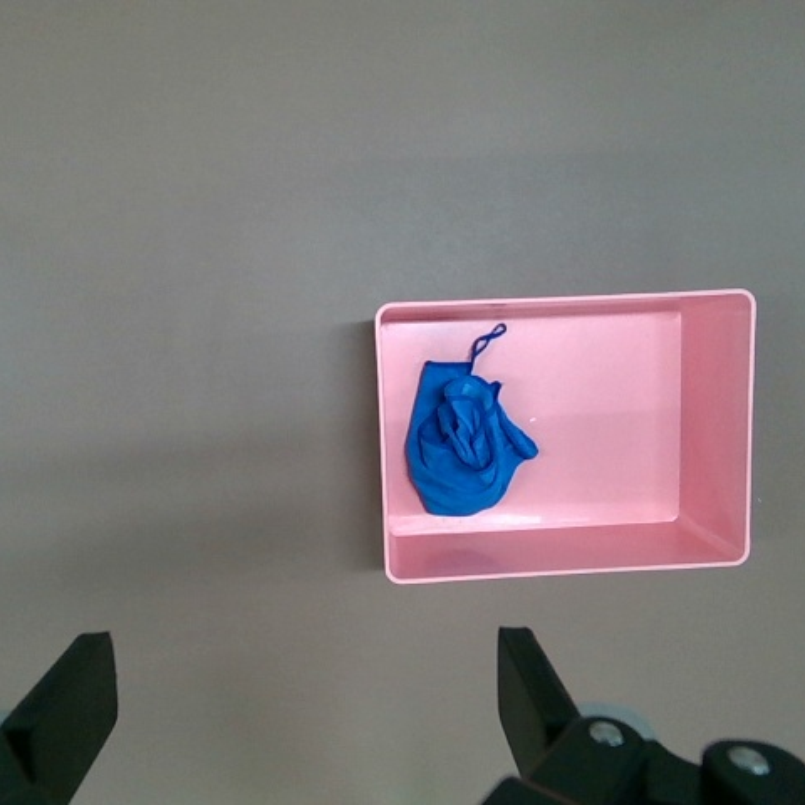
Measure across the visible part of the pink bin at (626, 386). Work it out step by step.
Actual span ~ 33.0 cm
Edges: (382, 443), (750, 429)
Span in the image = sqrt((750 - 382)**2 + (443 - 429)**2) = 368 px
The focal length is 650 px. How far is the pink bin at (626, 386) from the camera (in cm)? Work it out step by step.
Distance = focal length * actual span / span in the image = 650 * 33.0 / 368 = 58.3 cm
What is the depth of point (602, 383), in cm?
64.4
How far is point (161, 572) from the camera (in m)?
0.661
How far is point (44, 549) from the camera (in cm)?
65.5
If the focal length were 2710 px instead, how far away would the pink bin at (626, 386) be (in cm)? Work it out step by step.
Distance = focal length * actual span / span in the image = 2710 * 33.0 / 368 = 243.0 cm
